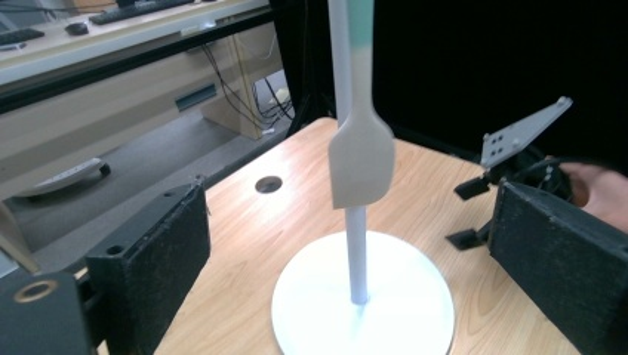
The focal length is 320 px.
which of point x=265, y=194 and the spatula blade at x=362, y=159 does the camera see from farther away
Format: JSON
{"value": "point x=265, y=194"}

What is the direct line distance between the spatula blade at x=362, y=159 and point x=265, y=194 (centimeters)? Format: JSON
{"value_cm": 35.5}

Point x=325, y=337 and point x=104, y=215: distance (centimeters)? Format: JSON
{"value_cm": 147.5}

Depth of point x=193, y=179 from the viewer (centimeters)? Format: JSON
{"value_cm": 160.1}

Going by depth from the camera, is point x=310, y=147 the nearer one relative to point x=325, y=337? Format: JSON
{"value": false}

How far is point x=262, y=37 located from point x=193, y=179 (centimeters)? Format: JSON
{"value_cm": 79.8}

